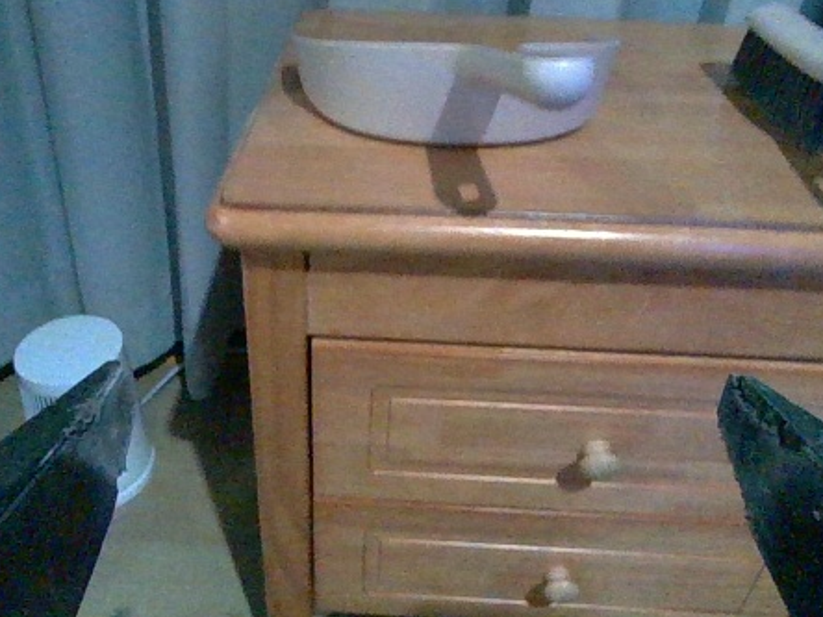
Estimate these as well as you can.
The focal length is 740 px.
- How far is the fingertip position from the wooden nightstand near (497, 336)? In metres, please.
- 0.341 metres
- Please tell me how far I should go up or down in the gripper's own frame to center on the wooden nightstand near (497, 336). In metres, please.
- 0.196 metres down
